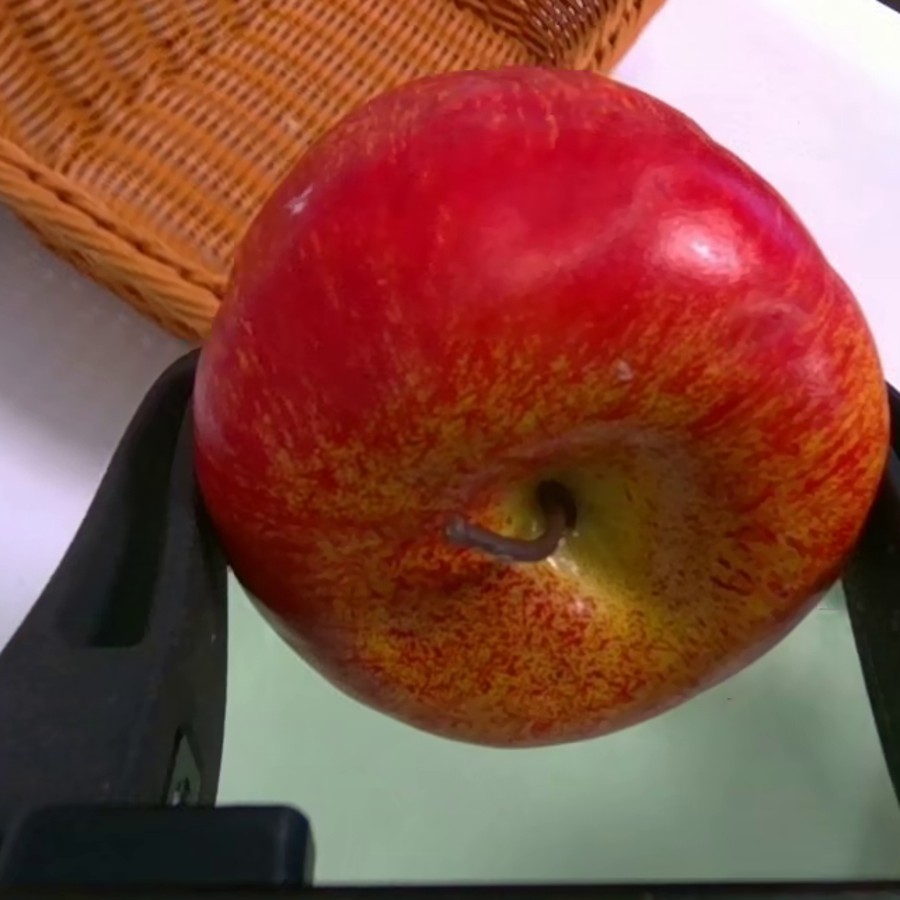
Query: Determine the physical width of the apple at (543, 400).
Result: Approximately 7.2 centimeters.
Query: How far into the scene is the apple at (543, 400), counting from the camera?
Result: Approximately 7.9 centimeters.
